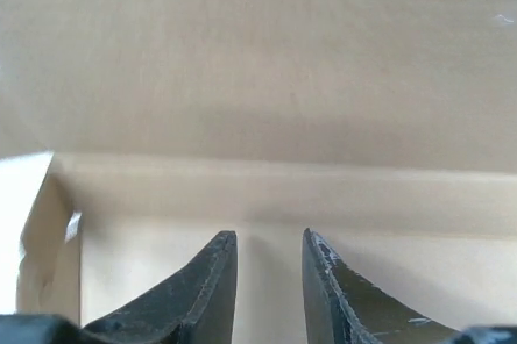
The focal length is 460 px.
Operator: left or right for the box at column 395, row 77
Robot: Right.
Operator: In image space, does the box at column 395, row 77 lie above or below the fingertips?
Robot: Above.
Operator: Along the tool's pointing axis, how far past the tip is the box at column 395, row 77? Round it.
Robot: 2 centimetres.
